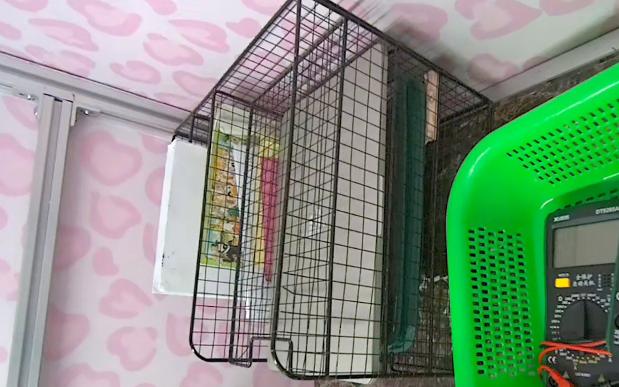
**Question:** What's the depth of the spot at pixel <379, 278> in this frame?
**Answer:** 40.8 centimeters

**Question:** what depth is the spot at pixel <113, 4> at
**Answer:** 54.8 centimeters

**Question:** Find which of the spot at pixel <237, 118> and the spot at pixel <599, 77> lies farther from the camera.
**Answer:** the spot at pixel <237, 118>

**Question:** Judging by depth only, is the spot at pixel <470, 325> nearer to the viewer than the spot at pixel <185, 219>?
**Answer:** yes

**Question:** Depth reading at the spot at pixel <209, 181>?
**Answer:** 60.0 centimeters

